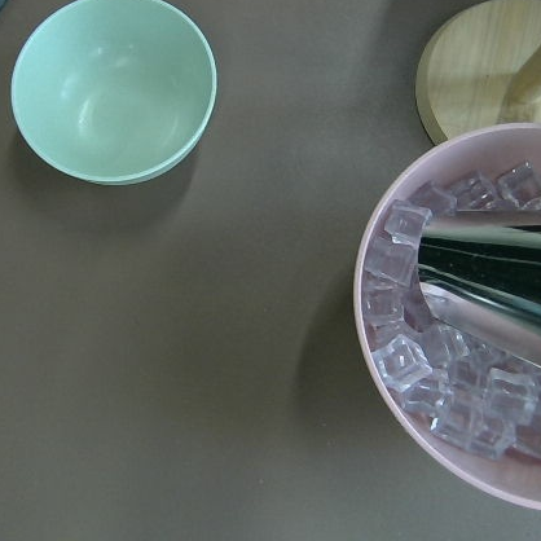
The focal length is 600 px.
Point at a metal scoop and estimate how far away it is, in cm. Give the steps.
Location: (540, 285)
Endpoints: (526, 358), (529, 212)
Apparent size = √((529 - 526)² + (358 - 212)²) = 146 px
Actual size ≈ 7.9 cm
Distance = focal length · actual size / apparent size = 600 · 7.9 / 146 = 32.5 cm
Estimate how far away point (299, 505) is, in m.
0.376
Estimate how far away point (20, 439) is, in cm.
39.0
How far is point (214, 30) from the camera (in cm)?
45.8
